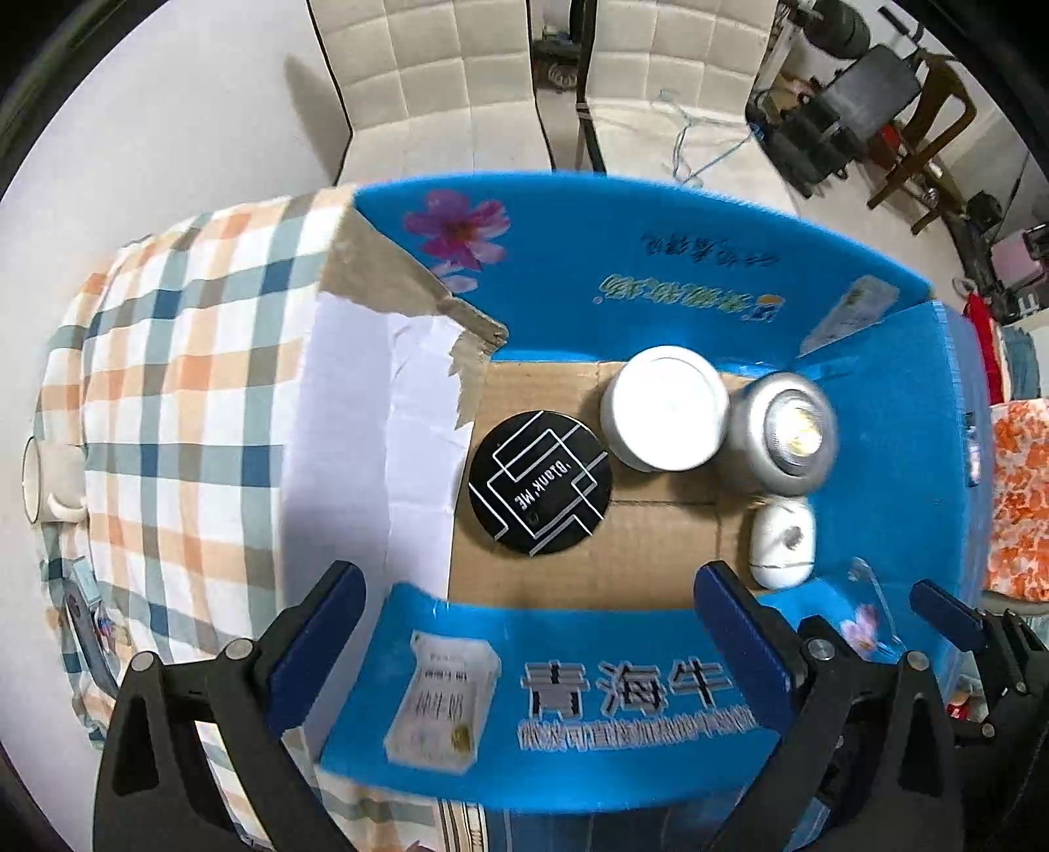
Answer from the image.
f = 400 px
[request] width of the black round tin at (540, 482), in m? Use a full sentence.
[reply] The black round tin at (540, 482) is approximately 0.073 metres in width.
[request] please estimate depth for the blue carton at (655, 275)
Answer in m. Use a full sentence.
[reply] The blue carton at (655, 275) lies at roughly 0.174 metres from the camera.
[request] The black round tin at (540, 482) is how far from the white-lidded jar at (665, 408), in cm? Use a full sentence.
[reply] Measured point to point, the white-lidded jar at (665, 408) and the black round tin at (540, 482) are 7.4 centimetres apart.
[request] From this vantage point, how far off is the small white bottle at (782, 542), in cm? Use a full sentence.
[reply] The estimated depth of the small white bottle at (782, 542) from the camera is 19.9 centimetres.
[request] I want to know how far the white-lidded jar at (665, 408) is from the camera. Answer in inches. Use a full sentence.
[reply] In this image, the depth of the white-lidded jar at (665, 408) is roughly 7.7 inches.
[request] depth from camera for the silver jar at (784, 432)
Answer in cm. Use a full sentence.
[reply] In this image, the depth of the silver jar at (784, 432) is roughly 17.4 centimetres.
